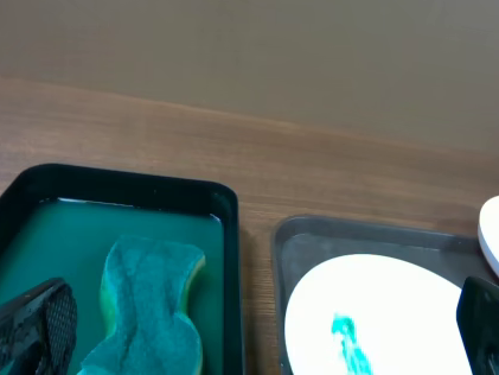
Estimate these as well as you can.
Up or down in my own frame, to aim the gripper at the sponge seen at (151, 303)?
You'd move down.
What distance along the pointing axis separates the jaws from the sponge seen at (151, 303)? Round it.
About 11 centimetres, forward only.
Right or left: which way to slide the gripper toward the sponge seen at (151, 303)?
It's left for the sponge seen at (151, 303).
